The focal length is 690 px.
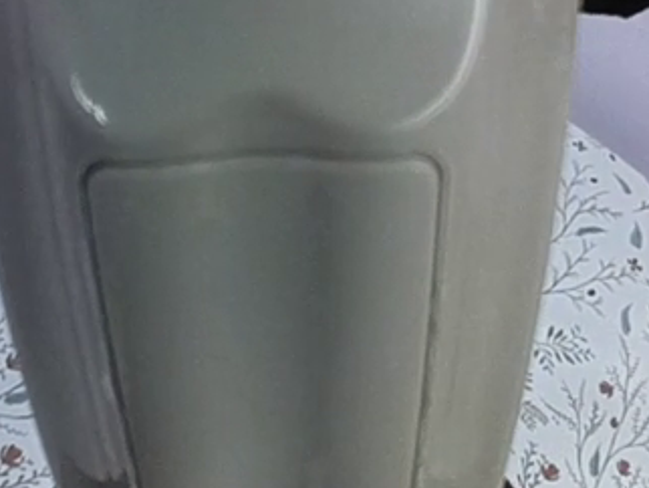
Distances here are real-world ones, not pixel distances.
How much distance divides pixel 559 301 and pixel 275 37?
0.465 m

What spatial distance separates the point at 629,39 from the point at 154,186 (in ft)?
2.111

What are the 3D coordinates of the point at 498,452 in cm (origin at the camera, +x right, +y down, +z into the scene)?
(1.7, 2.1, 6.5)

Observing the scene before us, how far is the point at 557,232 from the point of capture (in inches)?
20.33

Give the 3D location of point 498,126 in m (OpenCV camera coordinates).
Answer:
(0.012, -0.008, 0.047)

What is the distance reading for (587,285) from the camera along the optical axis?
48.9cm

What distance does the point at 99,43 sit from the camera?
0.041 metres

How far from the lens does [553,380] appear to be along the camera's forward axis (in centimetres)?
42.7

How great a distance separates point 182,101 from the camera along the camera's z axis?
4.3 cm

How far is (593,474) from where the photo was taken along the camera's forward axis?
1.283 feet

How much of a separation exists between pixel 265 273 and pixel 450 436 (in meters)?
0.024

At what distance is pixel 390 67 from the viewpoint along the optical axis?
4.3 centimetres

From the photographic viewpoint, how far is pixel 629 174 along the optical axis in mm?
591

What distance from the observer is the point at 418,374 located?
0.179 ft

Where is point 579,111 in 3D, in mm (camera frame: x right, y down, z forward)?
(262, -128, 662)

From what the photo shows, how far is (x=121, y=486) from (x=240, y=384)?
18 millimetres
